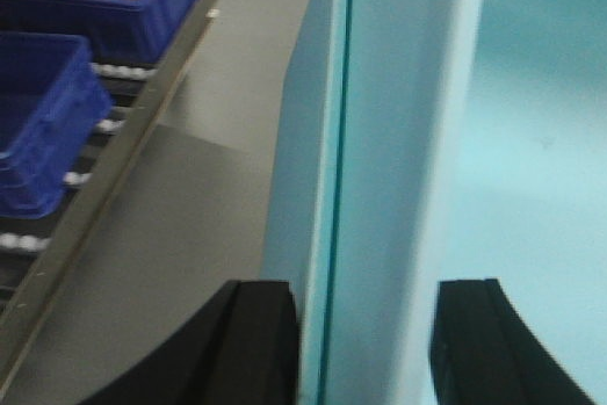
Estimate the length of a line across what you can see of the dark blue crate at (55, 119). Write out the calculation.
Real span ≈ 31.8 cm
Edges: (55, 35), (55, 207)
Span in the image = 207 − 35 = 172 px
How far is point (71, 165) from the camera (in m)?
1.01
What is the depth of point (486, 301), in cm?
9.5
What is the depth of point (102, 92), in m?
1.09
